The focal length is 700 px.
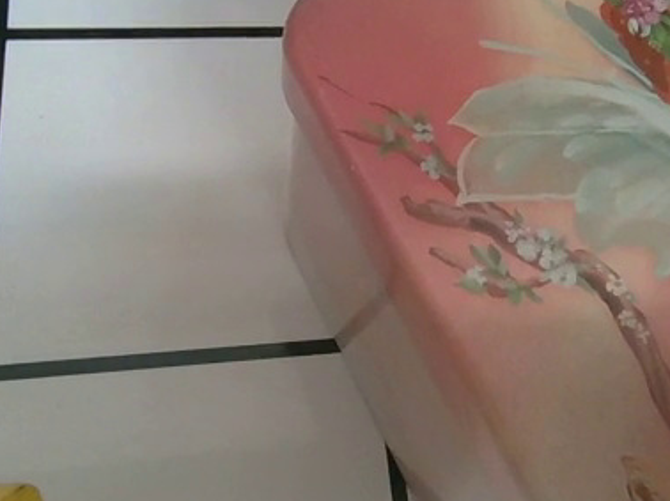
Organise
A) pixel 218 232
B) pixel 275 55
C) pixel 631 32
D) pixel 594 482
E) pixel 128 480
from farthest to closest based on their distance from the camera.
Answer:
pixel 275 55 → pixel 218 232 → pixel 128 480 → pixel 631 32 → pixel 594 482

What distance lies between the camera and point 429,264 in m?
0.10

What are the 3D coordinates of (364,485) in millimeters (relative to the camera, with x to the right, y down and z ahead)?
(7, 58, 170)

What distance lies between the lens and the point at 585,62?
0.12 metres

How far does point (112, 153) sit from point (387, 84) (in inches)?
4.33

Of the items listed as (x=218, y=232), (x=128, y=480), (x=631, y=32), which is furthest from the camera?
(x=218, y=232)

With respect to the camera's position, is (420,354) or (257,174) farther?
(257,174)

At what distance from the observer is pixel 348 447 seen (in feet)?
0.57

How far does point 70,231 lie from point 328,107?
0.343 feet

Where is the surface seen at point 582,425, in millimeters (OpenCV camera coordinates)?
(34, 24, 93)

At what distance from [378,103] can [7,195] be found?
0.12 metres

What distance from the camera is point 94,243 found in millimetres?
187

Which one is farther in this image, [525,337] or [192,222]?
[192,222]

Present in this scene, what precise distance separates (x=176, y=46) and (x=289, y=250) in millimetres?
73

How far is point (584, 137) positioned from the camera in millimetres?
110

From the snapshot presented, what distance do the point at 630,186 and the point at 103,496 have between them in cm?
13.3

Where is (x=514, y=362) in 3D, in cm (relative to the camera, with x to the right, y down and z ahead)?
(2.5, 1.6, 9.6)

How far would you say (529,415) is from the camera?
9.4 cm

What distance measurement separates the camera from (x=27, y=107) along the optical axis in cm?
20.0

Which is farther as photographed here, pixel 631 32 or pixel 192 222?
pixel 192 222

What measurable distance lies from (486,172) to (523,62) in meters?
0.02

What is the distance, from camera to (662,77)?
117 millimetres

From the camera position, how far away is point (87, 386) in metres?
0.17
